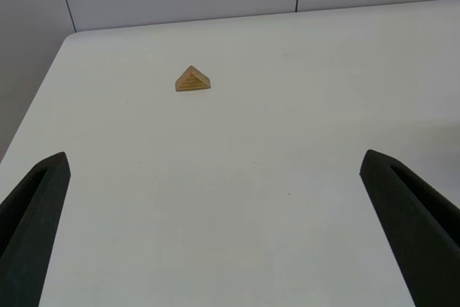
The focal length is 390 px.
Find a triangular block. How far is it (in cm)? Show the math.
Position in the image: (193, 80)
Edges: (177, 79), (206, 76)
Span in pixels = √((206 − 177)² + (79 − 76)²) = 29 px
Physical span ≈ 3.9 cm
Distance = focal length × physical span ÷ span in pixels = 390 × 3.9 ÷ 29 = 52.4 cm
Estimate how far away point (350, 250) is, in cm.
33.1
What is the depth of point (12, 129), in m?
0.86
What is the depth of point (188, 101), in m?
0.51
